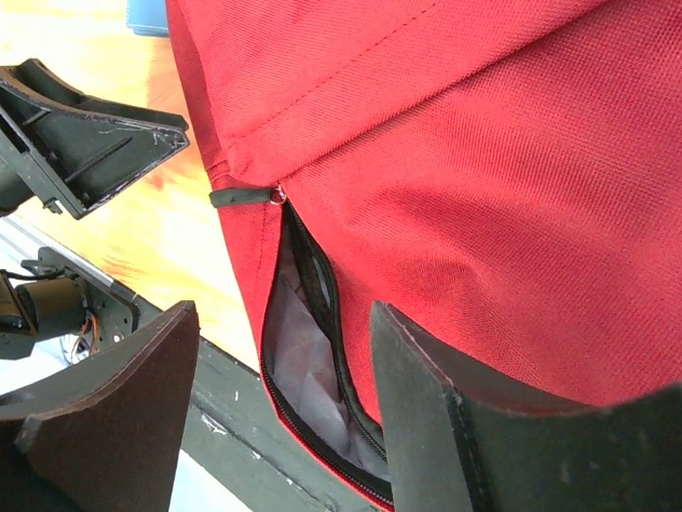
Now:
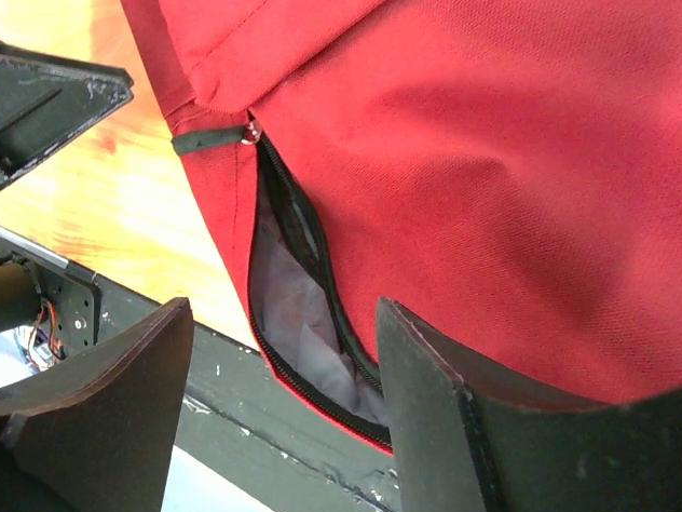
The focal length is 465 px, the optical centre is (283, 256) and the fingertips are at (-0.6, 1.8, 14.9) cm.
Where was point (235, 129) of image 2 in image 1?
[265, 190]
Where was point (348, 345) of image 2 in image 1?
[345, 393]
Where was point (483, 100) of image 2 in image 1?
[462, 211]
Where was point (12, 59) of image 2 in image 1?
[96, 115]
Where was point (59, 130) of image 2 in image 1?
[128, 170]
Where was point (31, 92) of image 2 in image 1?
[108, 140]
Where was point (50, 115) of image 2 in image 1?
[121, 158]
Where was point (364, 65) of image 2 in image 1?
[370, 164]
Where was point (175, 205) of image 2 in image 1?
[210, 243]
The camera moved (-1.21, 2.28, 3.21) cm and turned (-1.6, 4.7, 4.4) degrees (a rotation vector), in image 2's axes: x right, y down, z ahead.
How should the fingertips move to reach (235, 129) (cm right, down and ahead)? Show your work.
Match in image 1: (265, 190)
Lens distortion: small
Without the rotation = (265, 190) rotated by (1.6, -4.7, -4.4) degrees = (221, 179)
Parallax in y = 179 - 129 = 50 px
Pixels from centre = 179 - 256 = -77 px
Depth = (focal length * move down - pixels from centre * move ahead) / parallax = (465 * 2.28 - (-77) * 3.21) / 50 = (1060.2 - (-247.17)) / 50 = 1307.37 / 50 = 26.1 cm
Right of the camera = (x - centre x) * depth / focal length = (235 - 283) * 26.1 / 465 = -2.7 cm
Down from the camera = (y - centre y) * depth / focal length = (129 - 256) * 26.1 / 465 = -7.1 cm
Offset = (right, down, depth) - fingertips = (-2.7, -7.1, 26.1) - (-0.6, 1.8, 14.9) = (-2.1, -8.9, 11.2) cm
Between the fingers? no
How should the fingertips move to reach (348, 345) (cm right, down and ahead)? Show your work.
Match in image 1: (345, 393)
Lens distortion: small
Without the rotation = (345, 393) rotated by (1.6, -4.7, -4.4) degrees = (316, 374)
Parallax in x = 316 - 348 = -32 px
Pixels from centre = 316 - 283 = 33 px
Depth = (focal length * move right - pixels from centre * move ahead) / parallax = (465 * (-1.21) - 33 * 3.21) / (-32) = (-562.65 - 105.93) / (-32) = -668.58 / (-32) = 20.9 cm
Right of the camera = (x - centre x) * depth / focal length = (348 - 283) * 20.9 / 465 = 2.9 cm
Down from the camera = (y - centre y) * depth / focal length = (345 - 256) * 20.9 / 465 = 4.0 cm
Offset = (right, down, depth) - fingertips = (2.9, 4.0, 20.9) - (-0.6, 1.8, 14.9) = (3.5, 2.2, 6.0) cm
Between the fingers? no
